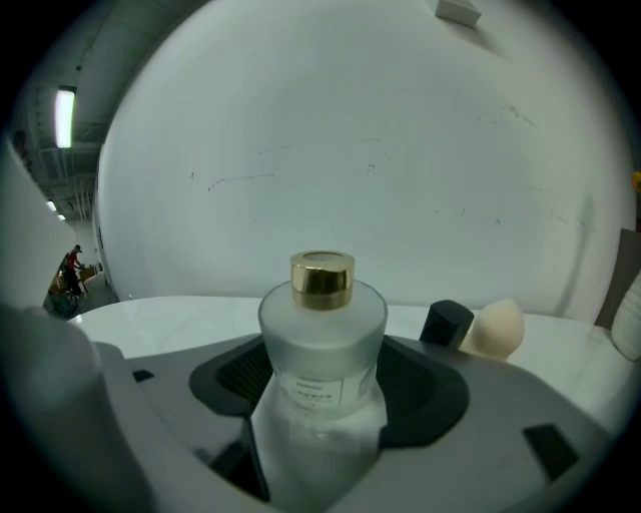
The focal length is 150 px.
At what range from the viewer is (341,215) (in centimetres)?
18.2

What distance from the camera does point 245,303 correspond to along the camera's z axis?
0.703 ft

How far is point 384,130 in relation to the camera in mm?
140

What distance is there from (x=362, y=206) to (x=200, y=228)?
0.29 meters

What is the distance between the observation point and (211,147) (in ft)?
0.64

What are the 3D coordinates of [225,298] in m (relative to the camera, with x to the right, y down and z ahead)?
(-0.160, 0.066, 0.221)

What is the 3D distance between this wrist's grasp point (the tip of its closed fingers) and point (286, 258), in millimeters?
128

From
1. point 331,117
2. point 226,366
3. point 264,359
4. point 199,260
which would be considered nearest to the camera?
point 226,366

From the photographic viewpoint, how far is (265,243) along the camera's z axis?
21.7 centimetres

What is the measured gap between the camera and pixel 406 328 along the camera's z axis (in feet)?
0.53

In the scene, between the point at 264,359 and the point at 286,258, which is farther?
the point at 286,258

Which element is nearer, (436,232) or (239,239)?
(436,232)

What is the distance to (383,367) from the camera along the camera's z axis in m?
0.07

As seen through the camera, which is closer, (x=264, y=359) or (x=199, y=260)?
(x=264, y=359)

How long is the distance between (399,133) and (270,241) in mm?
221

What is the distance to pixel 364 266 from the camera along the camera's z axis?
0.19m

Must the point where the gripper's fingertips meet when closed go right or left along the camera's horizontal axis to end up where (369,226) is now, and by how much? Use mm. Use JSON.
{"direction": "right", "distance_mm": 64}

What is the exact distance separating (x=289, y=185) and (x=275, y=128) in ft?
0.29

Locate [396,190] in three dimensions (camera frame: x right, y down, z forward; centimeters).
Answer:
(8.6, -7.9, 15.8)

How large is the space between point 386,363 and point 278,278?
0.19 m

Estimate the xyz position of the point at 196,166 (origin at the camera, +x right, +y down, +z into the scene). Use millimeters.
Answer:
(-240, -174, 212)

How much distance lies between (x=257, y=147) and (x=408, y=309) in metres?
0.32

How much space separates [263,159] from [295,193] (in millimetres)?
73

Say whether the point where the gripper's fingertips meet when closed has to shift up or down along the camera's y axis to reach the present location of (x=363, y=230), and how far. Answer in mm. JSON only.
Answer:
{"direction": "up", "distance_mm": 86}

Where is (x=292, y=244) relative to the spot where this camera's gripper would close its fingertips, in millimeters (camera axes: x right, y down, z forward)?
(-34, -71, 101)

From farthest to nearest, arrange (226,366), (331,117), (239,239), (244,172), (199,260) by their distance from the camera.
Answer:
(199,260) > (239,239) > (244,172) > (331,117) > (226,366)

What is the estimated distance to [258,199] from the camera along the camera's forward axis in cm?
20.1
